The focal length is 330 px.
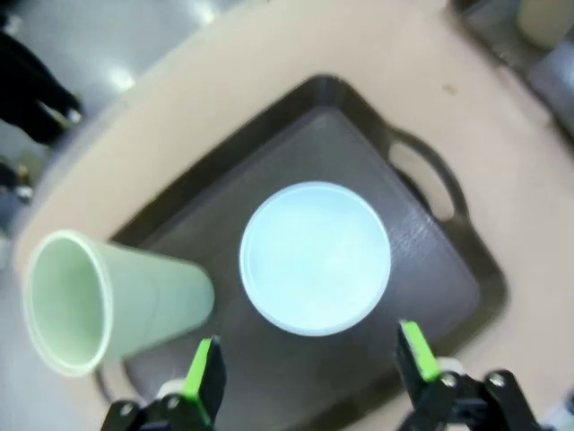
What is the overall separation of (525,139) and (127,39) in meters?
2.047

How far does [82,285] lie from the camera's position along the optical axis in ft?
0.703

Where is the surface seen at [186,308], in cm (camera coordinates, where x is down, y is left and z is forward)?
(6.9, 7.9, 24.0)

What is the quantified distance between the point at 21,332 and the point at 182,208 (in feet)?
6.469

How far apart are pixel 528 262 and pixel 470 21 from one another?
0.920ft

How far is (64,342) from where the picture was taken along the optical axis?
171 millimetres

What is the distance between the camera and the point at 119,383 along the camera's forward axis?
0.302 metres

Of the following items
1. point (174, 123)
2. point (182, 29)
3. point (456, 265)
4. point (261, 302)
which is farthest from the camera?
point (182, 29)

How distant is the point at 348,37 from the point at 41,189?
196.2 centimetres

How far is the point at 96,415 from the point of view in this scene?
31.8cm

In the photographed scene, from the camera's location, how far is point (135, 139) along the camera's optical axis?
0.352 metres

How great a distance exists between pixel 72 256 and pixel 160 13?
1970 mm

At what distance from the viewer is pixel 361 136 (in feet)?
0.973

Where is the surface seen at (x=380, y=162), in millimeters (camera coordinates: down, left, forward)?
(-54, -86, 290)

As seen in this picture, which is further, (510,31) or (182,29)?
(182,29)

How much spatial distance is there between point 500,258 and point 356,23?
0.955 feet

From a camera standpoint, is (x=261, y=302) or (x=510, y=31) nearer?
(x=261, y=302)

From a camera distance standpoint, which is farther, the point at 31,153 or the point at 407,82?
the point at 31,153

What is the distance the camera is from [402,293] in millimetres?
271

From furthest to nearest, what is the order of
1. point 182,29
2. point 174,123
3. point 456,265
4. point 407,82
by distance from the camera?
point 182,29 > point 174,123 > point 407,82 > point 456,265

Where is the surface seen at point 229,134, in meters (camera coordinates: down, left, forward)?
(-0.083, 0.056, 0.303)

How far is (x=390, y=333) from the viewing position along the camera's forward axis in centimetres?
26.9

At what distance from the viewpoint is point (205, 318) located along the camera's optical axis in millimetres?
300
